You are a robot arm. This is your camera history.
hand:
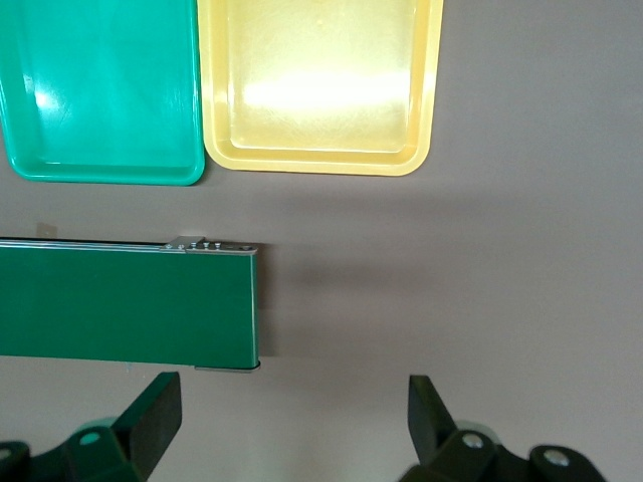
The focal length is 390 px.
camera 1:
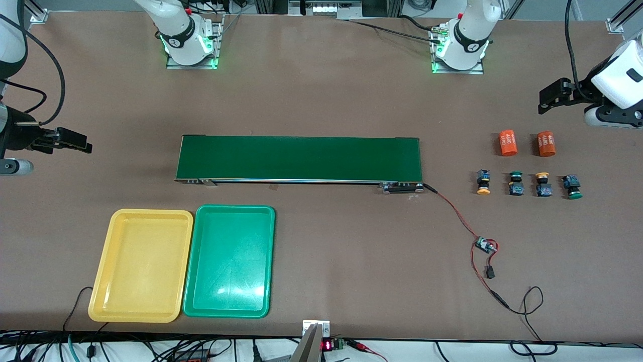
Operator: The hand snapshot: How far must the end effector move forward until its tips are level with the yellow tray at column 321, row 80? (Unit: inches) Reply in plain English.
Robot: The forward distance from the fingertips along the gripper's pointing direction to the yellow tray at column 321, row 80 is 12.6 in.
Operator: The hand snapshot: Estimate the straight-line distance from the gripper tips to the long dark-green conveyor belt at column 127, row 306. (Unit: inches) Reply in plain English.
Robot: The gap between the jaw tips and the long dark-green conveyor belt at column 127, row 306 is about 15.3 in.
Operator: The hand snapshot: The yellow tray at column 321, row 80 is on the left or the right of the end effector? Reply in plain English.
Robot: With respect to the fingers, the yellow tray at column 321, row 80 is located on the right.
